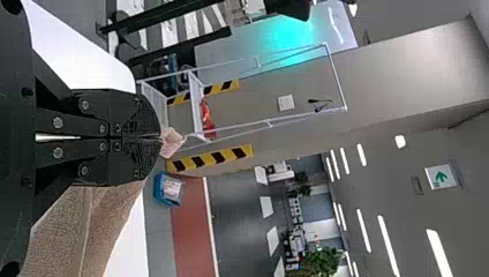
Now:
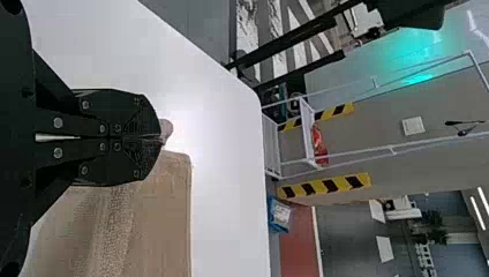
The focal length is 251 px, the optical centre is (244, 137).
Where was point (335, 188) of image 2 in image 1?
[222, 159]
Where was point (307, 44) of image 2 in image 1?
[199, 14]
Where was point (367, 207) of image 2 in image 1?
[252, 173]
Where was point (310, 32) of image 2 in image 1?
[202, 3]
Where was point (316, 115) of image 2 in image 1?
[206, 90]
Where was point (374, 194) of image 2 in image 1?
[255, 162]
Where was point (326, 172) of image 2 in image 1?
[214, 145]
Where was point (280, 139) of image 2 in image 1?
[170, 112]
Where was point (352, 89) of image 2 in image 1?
[238, 66]
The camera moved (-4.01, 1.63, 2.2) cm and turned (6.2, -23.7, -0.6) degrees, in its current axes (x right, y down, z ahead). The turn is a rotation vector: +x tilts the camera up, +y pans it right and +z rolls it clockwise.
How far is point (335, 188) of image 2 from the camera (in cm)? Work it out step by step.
Match in image 1: (222, 159)
Lens distortion: small
Corrected for the turn = (222, 159) rotated by (-6.2, 23.7, 0.6) degrees = (329, 189)
Disparity in x = 329 - 335 = -6 px, too small to triangulate
Estimated depth ≈ 201.3 cm
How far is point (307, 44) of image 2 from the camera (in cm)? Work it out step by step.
Match in image 1: (199, 14)
Lens distortion: small
Corrected for the turn = (199, 14) rotated by (-6.2, 23.7, 0.6) degrees = (305, 45)
Disparity in x = 305 - 307 = -2 px, too small to triangulate
Estimated depth ≈ 477.8 cm
